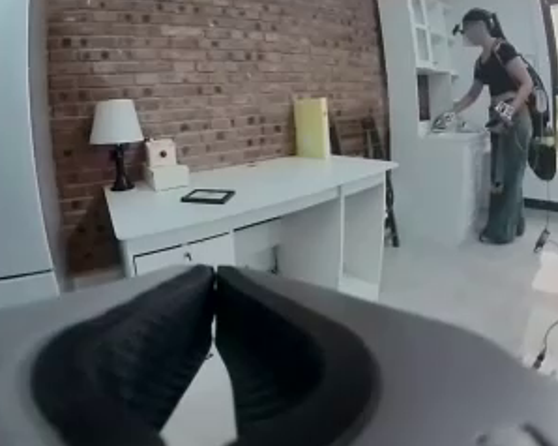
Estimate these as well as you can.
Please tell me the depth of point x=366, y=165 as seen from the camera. 129.6 cm.
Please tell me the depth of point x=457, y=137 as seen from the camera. 174.8 cm.
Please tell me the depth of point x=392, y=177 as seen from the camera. 223.3 cm.
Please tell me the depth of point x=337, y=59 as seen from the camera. 169.2 cm.
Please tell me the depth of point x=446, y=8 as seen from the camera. 198.1 cm.
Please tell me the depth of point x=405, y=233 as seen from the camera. 228.3 cm.
